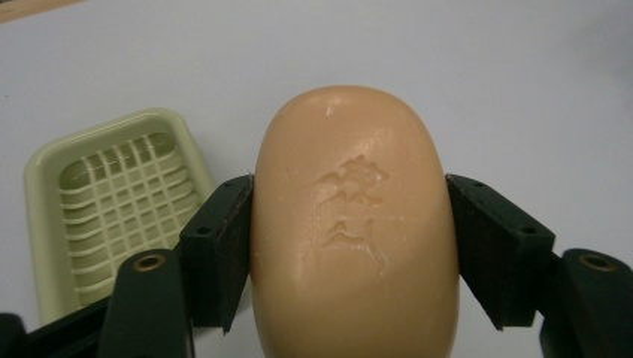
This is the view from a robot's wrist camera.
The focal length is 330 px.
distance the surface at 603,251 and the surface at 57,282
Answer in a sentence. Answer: The distance separating the surface at 603,251 and the surface at 57,282 is roughly 0.292 m.
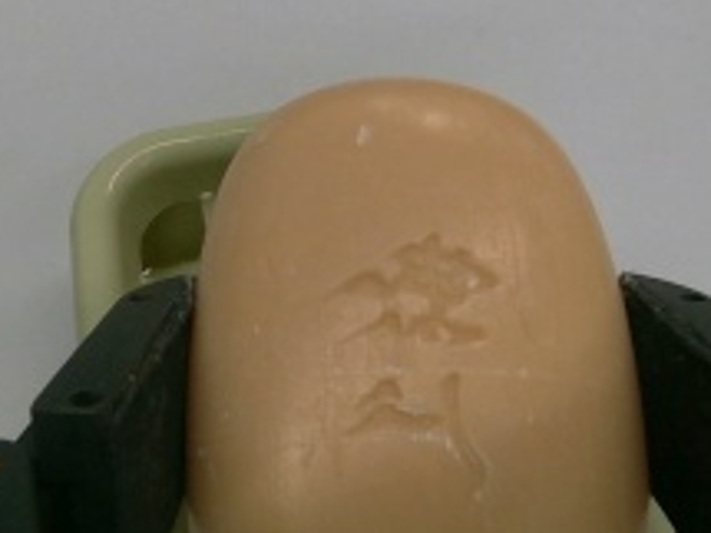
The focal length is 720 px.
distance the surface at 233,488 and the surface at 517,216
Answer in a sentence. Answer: The distance separating the surface at 233,488 and the surface at 517,216 is roughly 0.046 m.
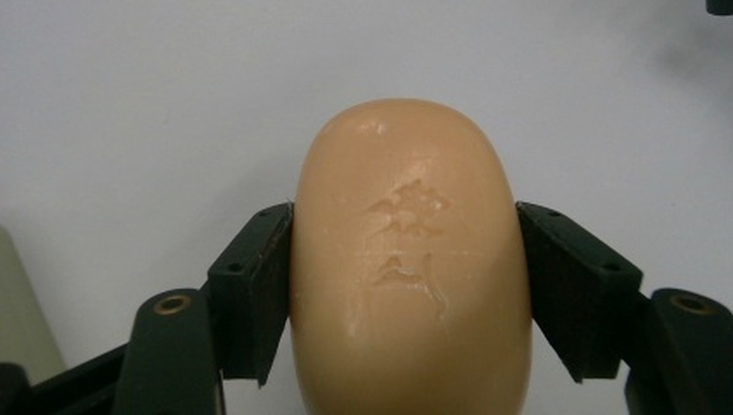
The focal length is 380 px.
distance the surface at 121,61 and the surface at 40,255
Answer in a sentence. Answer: The distance separating the surface at 121,61 and the surface at 40,255 is roughly 0.112 m.
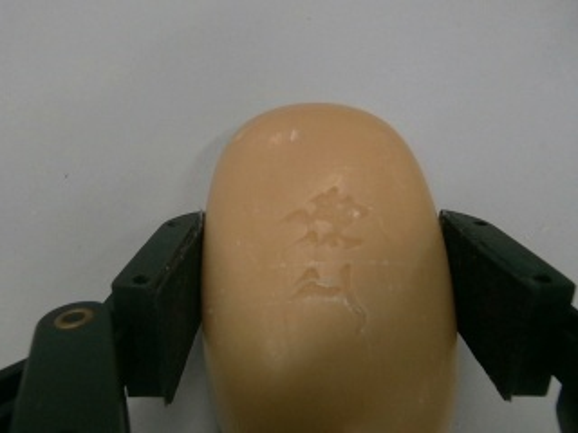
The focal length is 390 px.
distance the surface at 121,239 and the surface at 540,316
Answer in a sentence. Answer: The distance separating the surface at 121,239 and the surface at 540,316 is roughly 0.099 m.
